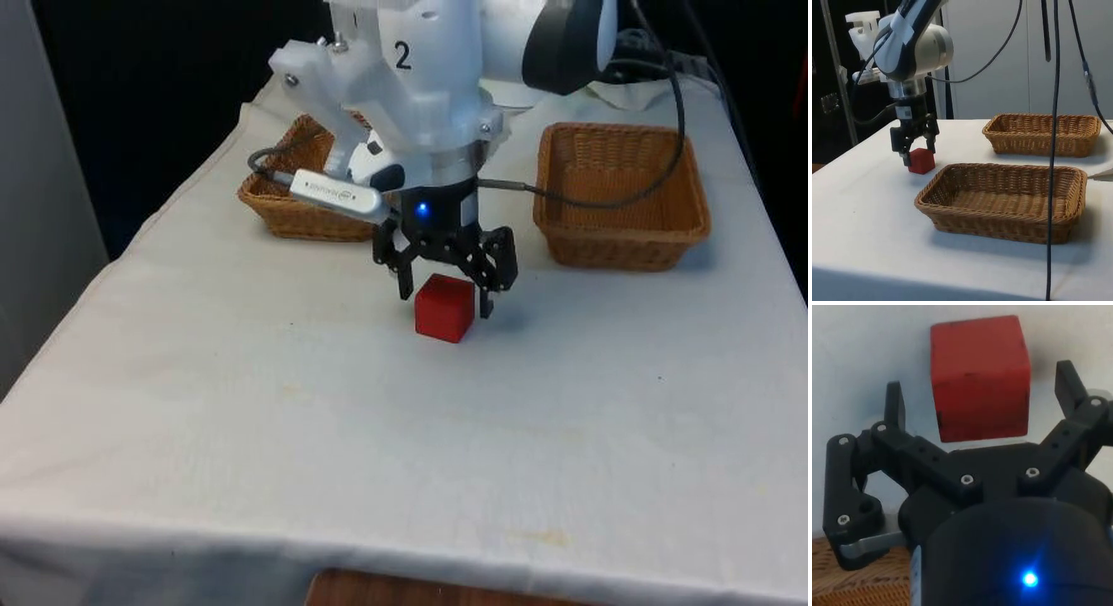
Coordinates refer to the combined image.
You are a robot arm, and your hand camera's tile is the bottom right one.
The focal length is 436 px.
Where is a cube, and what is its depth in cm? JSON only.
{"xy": [981, 386], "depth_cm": 20.8}
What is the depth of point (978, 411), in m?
0.22
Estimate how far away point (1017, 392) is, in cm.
20.9
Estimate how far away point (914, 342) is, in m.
0.26
